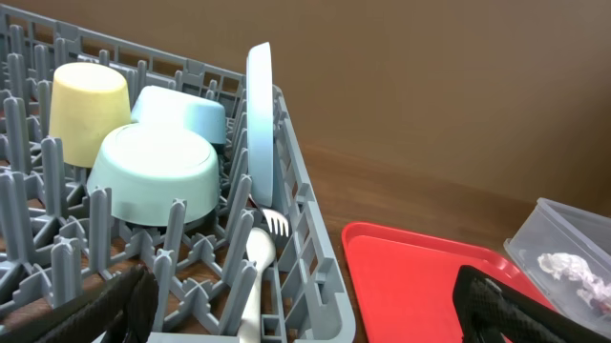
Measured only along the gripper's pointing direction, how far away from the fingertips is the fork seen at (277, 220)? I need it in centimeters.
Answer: 17.4cm
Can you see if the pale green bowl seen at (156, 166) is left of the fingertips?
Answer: yes
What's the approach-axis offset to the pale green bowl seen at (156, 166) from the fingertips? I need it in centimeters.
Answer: 15.9cm
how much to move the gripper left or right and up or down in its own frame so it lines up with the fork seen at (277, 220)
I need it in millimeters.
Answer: left by 27mm, down by 99mm
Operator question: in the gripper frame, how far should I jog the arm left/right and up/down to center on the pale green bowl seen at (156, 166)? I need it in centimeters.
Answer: left by 12.3cm, down by 3.5cm
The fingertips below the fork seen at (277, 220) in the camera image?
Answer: yes
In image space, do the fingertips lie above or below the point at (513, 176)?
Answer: below
